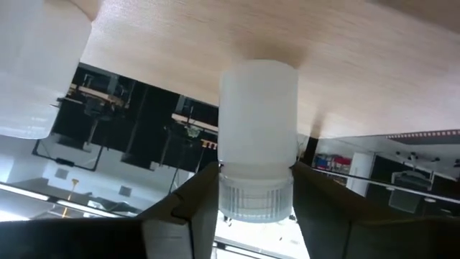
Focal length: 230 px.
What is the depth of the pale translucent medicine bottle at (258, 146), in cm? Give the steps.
Physical span ≈ 6.7 cm
Endpoints: (258, 60), (258, 222)
Span in the image = 222 - 60 = 162 px
Depth = focal length * physical span / span in the image = 230 * 6.7 / 162 = 9.5 cm
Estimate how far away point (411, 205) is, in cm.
278.7
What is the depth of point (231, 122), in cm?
10.2
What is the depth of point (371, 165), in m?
3.62
